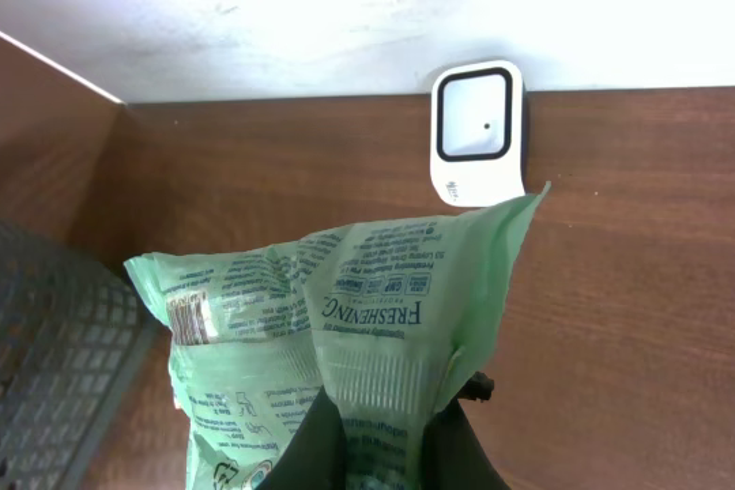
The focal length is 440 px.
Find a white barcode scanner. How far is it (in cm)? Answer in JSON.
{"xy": [478, 93], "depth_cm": 42.0}
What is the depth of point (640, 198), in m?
0.405
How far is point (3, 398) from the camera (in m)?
0.500
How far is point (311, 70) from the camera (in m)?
0.585
